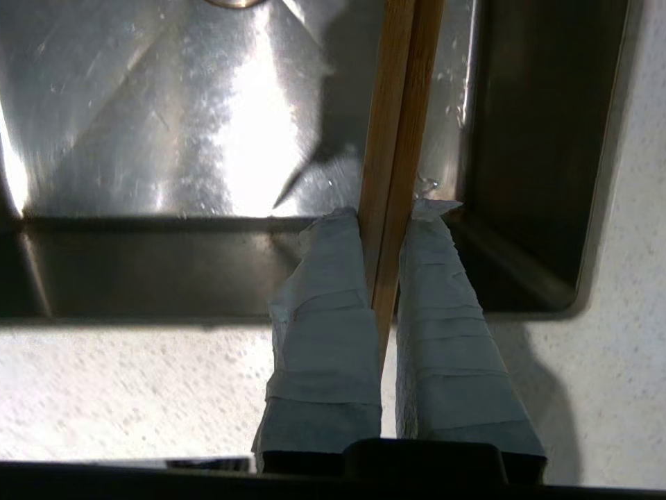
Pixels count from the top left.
Can you tell me whether the steel sink @ x=167, y=139 or the counter @ x=98, y=389 is closer to the camera? counter
What's the camera's distance to the surface at x=601, y=205 in centimetres? Leave out the unit. 27.1
How far are the counter @ x=98, y=389 and the steel sink @ x=167, y=139 from each other in centimetres? Leave out the unit. 26.0
